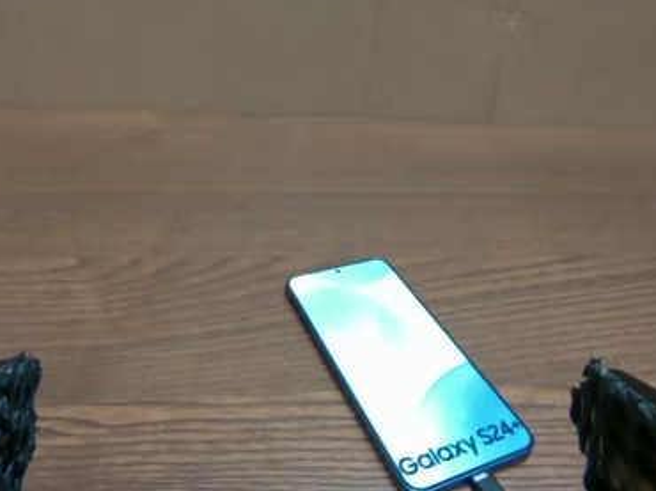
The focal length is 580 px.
* **the phone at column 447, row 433 depth along approach from the jaw tips:** 5.0 inches.
* **in-plane offset from the gripper axis to the phone:** Right 2.6 inches, down 6.2 inches.
